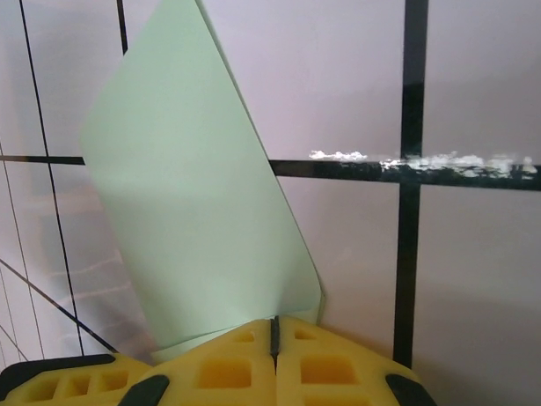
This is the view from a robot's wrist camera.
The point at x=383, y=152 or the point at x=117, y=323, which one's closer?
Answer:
The point at x=383, y=152
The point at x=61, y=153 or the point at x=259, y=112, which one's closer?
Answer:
The point at x=259, y=112
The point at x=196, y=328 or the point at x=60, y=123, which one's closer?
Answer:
The point at x=196, y=328
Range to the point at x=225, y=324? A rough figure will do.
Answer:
11 centimetres
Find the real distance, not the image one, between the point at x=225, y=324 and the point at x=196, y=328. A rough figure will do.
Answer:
2 centimetres
